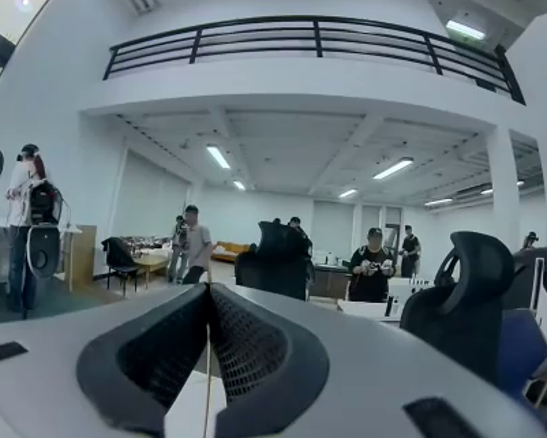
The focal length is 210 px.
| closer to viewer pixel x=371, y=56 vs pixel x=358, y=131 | pixel x=371, y=56 |
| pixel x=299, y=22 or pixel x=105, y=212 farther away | pixel x=105, y=212 |
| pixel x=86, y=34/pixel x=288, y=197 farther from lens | pixel x=288, y=197 |
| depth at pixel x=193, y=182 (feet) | 18.0 |
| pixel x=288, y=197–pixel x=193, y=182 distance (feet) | 9.3 |
